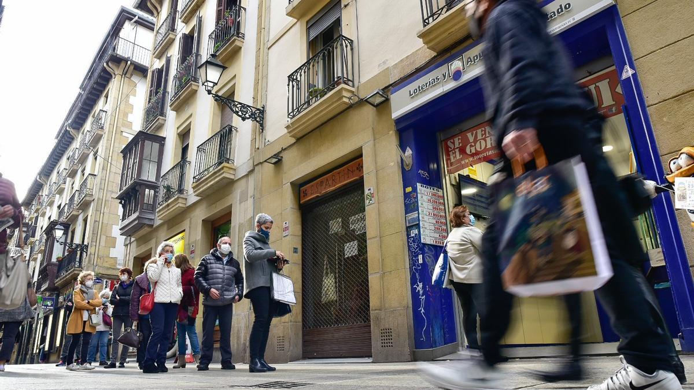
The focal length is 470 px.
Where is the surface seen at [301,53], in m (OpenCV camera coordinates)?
(-0.98, -3.03, 10.08)

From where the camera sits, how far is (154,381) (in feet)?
13.3

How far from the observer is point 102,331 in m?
8.43

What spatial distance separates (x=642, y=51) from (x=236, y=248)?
27.6ft

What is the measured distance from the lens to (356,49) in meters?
8.64

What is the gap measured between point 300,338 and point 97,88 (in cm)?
2452

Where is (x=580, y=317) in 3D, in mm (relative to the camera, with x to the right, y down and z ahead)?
(816, 428, 1645)

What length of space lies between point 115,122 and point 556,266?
2569 centimetres

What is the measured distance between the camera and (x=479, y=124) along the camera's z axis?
709 centimetres

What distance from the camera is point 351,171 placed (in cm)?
850

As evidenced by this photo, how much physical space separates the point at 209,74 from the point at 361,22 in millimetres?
3222

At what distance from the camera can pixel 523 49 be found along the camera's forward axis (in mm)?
1701

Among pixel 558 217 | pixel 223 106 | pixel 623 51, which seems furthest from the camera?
pixel 223 106

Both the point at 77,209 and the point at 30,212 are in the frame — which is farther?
the point at 30,212

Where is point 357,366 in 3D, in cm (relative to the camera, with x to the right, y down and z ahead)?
(13, 221, 608)

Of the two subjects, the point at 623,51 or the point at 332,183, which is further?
the point at 332,183

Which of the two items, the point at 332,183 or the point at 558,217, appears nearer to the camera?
the point at 558,217

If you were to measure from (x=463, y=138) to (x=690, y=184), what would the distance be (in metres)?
4.13

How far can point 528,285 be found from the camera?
145 cm

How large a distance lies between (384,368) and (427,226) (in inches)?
94.9

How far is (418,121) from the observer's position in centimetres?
721

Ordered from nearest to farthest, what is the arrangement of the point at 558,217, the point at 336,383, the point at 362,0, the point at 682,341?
the point at 558,217 → the point at 336,383 → the point at 682,341 → the point at 362,0

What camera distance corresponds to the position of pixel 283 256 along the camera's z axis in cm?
568
